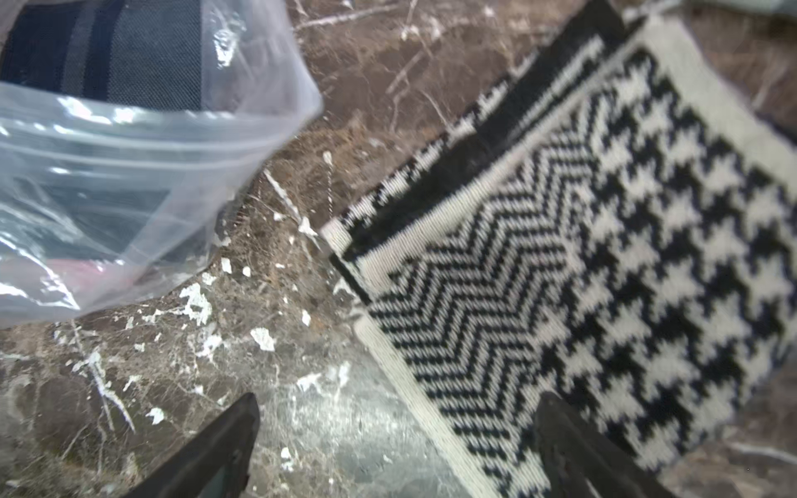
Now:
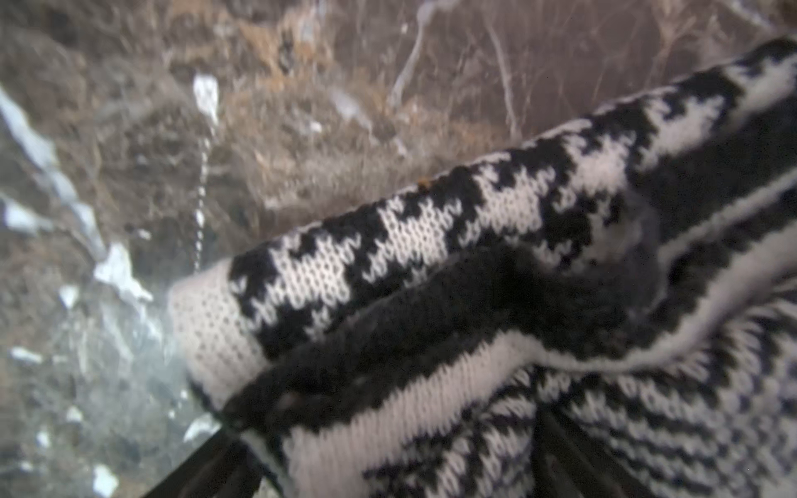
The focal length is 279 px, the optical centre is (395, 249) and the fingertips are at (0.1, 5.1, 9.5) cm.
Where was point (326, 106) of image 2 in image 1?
[367, 145]
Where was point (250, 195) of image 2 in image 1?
[345, 185]
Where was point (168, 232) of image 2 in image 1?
[320, 208]
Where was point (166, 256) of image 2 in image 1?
[320, 217]
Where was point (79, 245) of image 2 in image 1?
[294, 220]
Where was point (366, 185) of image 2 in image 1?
[387, 167]
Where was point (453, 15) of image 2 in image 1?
[407, 95]
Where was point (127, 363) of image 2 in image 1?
[310, 262]
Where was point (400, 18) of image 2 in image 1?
[387, 105]
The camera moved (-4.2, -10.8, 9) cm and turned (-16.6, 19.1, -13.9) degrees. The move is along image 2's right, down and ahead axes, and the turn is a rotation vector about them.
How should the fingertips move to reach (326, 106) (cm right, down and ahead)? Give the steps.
In image 1: (367, 145)
Lens distortion: small, but non-square pixels can throw off triangulation
Depth ≈ 8.8 cm
Right of the camera ≈ -2.2 cm
Down from the camera ≈ -4.3 cm
From the fingertips = (right, down, depth) − fingertips = (-2.2, -4.3, 8.8) − (0.1, 5.1, 9.5) = (-2.3, -9.4, -0.7) cm
Would closing now pinch that exact spot? no
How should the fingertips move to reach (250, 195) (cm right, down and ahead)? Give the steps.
In image 1: (345, 185)
Lens distortion: small
With the camera's turn undone = (345, 185) rotated by (16.6, -19.1, 13.9) degrees = (258, 49)
Parallax in y = 49 − 195 = -146 px
Pixels from centre = 49 − 249 = -200 px
Depth = (focal length × move down − pixels from centre × move ahead) / parallax = (279 × (-10.8) − (-200) × 9) / (-146) = (-3013.2 − (-1800)) / (-146) = -1213.2 / (-146) = 8.3 cm
Right of the camera = (x − centre x) × depth / focal length = (250 − 395) × 8.3 / 279 = -4.3 cm
Down from the camera = (y − centre y) × depth / focal length = (195 − 249) × 8.3 / 279 = -1.6 cm
From the fingertips = (right, down, depth) − fingertips = (-4.3, -1.6, 8.3) − (0.1, 5.1, 9.5) = (-4.4, -6.7, -1.2) cm
Would closing now pinch that exact spot? no
